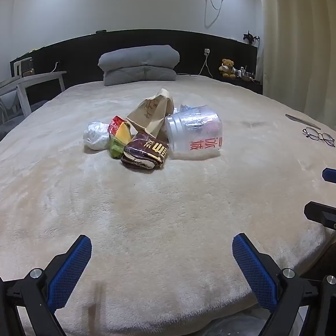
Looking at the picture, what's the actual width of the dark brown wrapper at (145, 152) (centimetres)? Around 5.8 centimetres, I'd say.
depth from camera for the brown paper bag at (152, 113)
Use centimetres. Maybe 29.1 centimetres.
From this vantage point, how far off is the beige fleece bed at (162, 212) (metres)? I'd say 0.190 metres.
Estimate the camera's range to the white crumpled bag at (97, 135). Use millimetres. Roughly 264 millimetres.
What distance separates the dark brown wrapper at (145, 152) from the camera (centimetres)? It's 22.9 centimetres away.
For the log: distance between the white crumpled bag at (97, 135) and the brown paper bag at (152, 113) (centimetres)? Approximately 10.3 centimetres.
